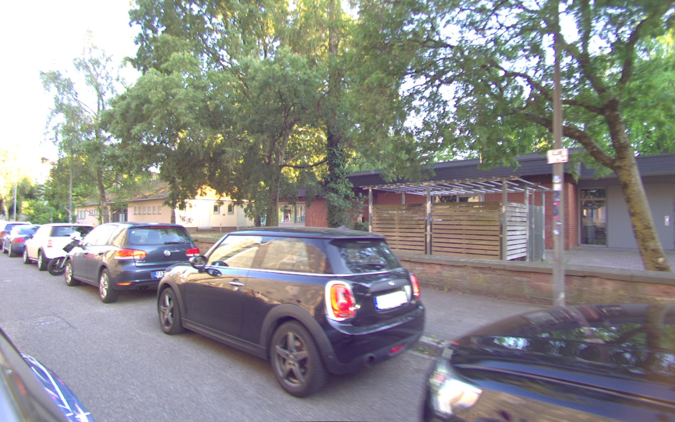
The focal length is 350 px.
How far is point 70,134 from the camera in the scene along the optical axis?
23.1 metres

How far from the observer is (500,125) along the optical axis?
20.3ft

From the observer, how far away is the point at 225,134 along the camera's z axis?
11.4 meters

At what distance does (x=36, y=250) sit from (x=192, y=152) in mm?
5650

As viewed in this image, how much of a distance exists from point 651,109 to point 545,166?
7.52 m

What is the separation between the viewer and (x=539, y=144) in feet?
30.1

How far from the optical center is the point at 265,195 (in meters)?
13.2

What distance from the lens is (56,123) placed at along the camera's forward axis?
25987 millimetres

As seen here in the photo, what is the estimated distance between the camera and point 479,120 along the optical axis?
6.12 m

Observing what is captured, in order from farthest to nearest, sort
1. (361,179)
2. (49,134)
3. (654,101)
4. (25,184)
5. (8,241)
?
(25,184), (49,134), (361,179), (8,241), (654,101)

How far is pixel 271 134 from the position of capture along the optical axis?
35.5 feet

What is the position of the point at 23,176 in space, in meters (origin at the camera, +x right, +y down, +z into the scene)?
(-51.34, -5.39, 58.40)

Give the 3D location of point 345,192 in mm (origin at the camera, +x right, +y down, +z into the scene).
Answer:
(507, -679, 14111)

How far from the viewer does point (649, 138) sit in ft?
94.7

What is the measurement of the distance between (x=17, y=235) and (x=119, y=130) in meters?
7.06

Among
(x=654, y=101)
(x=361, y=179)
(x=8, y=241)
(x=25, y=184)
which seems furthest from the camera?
(x=25, y=184)

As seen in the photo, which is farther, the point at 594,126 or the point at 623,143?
the point at 594,126

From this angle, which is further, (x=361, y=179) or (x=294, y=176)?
(x=294, y=176)

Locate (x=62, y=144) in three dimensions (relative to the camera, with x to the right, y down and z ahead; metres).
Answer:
(-19.26, -4.54, 25.01)

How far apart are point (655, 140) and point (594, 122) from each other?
3939 cm

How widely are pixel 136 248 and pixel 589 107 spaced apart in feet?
29.4

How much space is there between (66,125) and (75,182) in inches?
192
